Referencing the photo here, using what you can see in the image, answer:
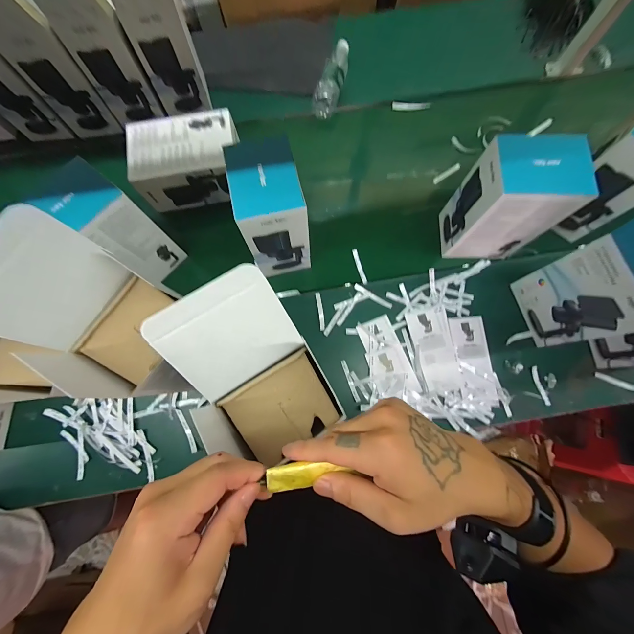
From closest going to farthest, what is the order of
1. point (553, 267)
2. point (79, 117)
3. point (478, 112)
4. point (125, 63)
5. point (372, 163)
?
point (553, 267) < point (125, 63) < point (79, 117) < point (478, 112) < point (372, 163)

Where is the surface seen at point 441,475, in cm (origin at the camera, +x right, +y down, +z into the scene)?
(8.2, 10.4, 18.5)

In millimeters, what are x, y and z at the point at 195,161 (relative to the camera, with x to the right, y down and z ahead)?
(-260, -334, 602)

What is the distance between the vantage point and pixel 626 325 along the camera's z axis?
0.430 metres

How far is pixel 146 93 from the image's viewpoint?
68.1cm

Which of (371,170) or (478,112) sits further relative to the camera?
(371,170)

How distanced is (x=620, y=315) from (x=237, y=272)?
22.58 inches

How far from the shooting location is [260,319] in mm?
350

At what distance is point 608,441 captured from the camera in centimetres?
82.4

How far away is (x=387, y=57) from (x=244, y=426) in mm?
1297

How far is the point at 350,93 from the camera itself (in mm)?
1091

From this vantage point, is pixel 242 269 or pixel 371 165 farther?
pixel 371 165

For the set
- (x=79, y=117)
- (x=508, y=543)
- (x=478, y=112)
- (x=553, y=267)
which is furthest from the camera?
(x=478, y=112)

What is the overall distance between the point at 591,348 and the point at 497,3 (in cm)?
102.1

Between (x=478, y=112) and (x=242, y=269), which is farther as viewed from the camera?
(x=478, y=112)

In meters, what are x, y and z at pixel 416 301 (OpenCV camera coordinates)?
(0.225, -0.035, 0.636)

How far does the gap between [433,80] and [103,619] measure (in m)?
1.407

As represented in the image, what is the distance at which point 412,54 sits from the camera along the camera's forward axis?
97.9 cm

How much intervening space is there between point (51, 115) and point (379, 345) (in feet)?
3.216

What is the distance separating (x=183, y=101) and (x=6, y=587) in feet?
3.551

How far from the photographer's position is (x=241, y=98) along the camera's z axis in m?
1.051

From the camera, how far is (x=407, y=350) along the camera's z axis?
2.013 ft

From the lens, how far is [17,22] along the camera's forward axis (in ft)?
1.728
